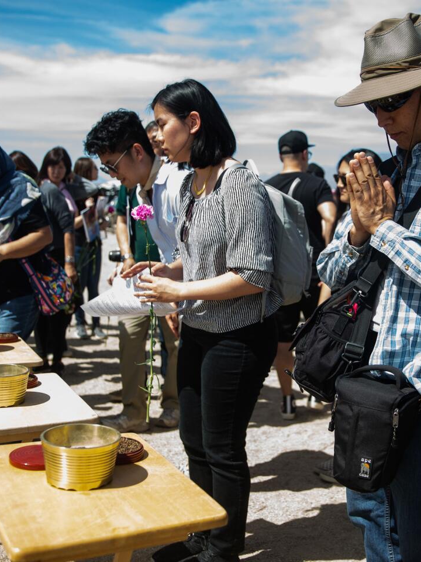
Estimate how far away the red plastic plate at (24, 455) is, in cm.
183.8
